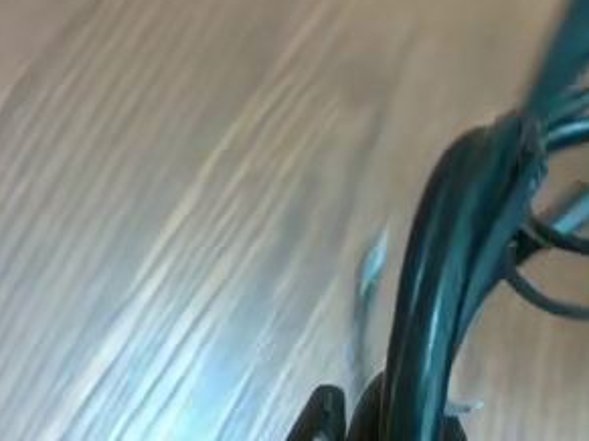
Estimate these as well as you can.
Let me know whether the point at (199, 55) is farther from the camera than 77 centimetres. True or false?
false
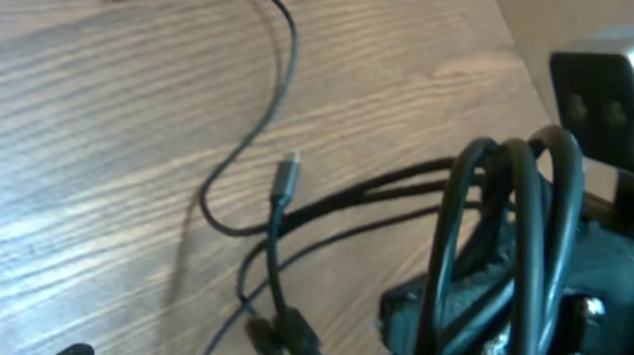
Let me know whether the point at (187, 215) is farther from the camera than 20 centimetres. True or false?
true
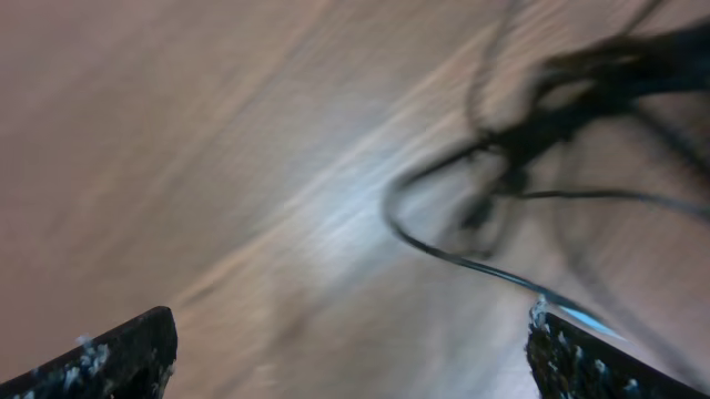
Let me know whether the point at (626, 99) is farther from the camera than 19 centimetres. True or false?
true
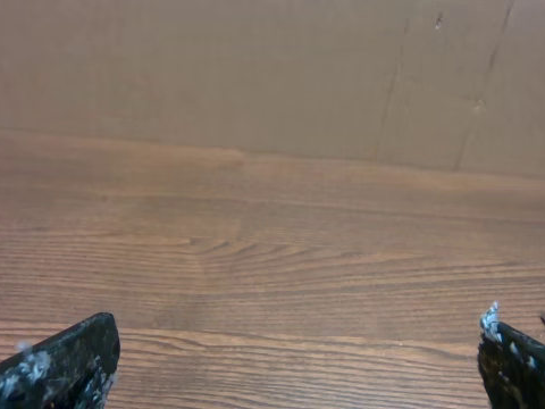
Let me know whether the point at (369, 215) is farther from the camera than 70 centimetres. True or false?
false
